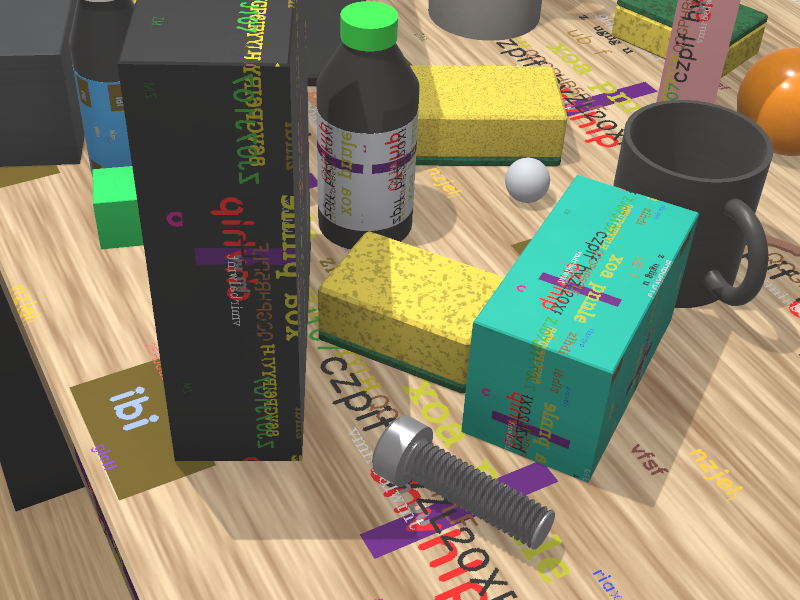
Question: Please compute the straight-line distance between the box @ (224, 216) and the block @ (116, 208). Measure in centimeters. Round it.
Answer: I'd say 22 centimeters.

Question: What distance separates the sponge @ (405, 308) from the camera, in centimeters? Round it.
Answer: Roughly 57 centimeters from the viewpoint.

Question: I need to know if the block @ (116, 208) is closer than 100 centimeters to the camera. (Y/N)
Answer: Y.

Question: Estimate the camera's range to the box @ (224, 216). Measure in centimeters. Round it.
Answer: Roughly 45 centimeters.

